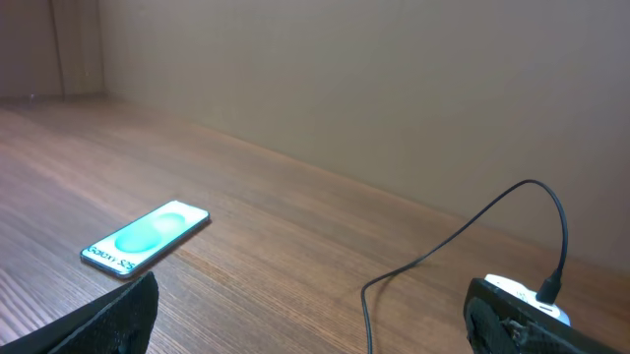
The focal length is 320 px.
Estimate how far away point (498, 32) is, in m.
0.483
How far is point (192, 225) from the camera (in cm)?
41.7
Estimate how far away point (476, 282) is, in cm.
9.0
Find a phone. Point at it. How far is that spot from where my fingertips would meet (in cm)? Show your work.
Where the fingertips would meet: at (311, 293), depth ≈ 9.5 cm
Phone: at (123, 252), depth ≈ 35.2 cm
Forward = object depth - fingertip depth = 35.2 - 9.5 = 25.7 cm
Right of the fingertips ≈ -20.9 cm
Down from the fingertips ≈ 5.0 cm
Straight-line distance = sqrt(forward^2 + right^2 + down^2) = sqrt(25.7^2 + (-20.9)^2 + 5.0^2) = 33.5 cm
